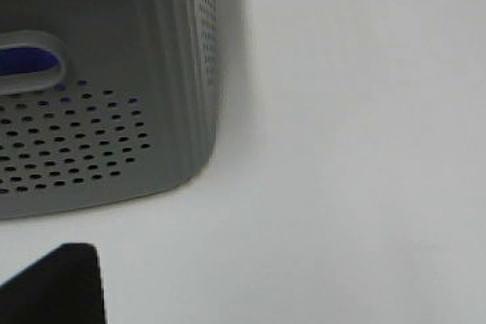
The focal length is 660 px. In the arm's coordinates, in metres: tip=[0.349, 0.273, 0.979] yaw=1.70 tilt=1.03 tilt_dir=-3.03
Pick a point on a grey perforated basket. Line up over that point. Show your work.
Grey perforated basket: pixel (111, 131)
Where the gripper would land: below the picture
Offset right in the picture ≈ -0.110 m
Offset up in the picture ≈ 0.165 m
Picture right, in the arm's axes = (cos(yaw), sin(yaw)) = (cos(1.70), sin(1.70)) = (-0.129, 0.992)
Picture up, in the arm's axes = (-sin(yaw), cos(yaw)) = (-0.992, -0.129)
Move = offset right × picture right + offset up × picture up = -0.110 × (-0.129, 0.992) + 0.165 × (-0.992, -0.129) = (-0.149, -0.130) m
Goal = tip + move = (0.349, 0.273) + (-0.149, -0.130) = (0.200, 0.143) m
Distance to move = √((-0.149)² + (-0.130)²) = 0.198 m
Already lined up (within 0.02 m)? 0.198 ≥ 0.02, so no
